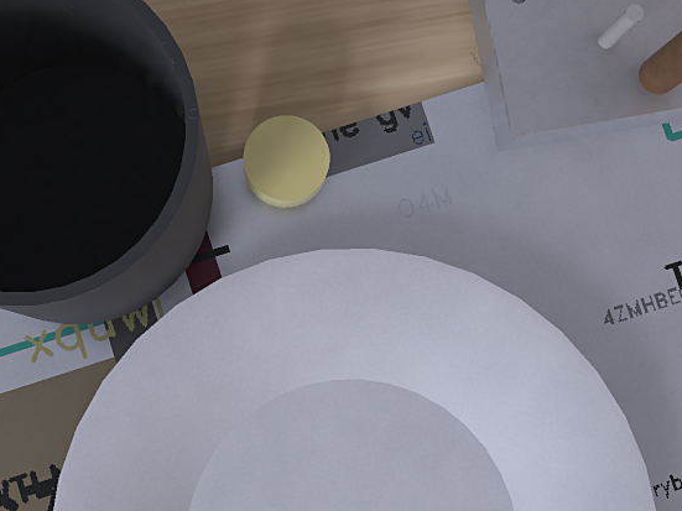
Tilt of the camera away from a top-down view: 6°
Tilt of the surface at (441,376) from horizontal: 26°
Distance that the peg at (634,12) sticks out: 30mm
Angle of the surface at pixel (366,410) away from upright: 90°
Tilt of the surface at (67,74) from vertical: 90°
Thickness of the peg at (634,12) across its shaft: 5mm
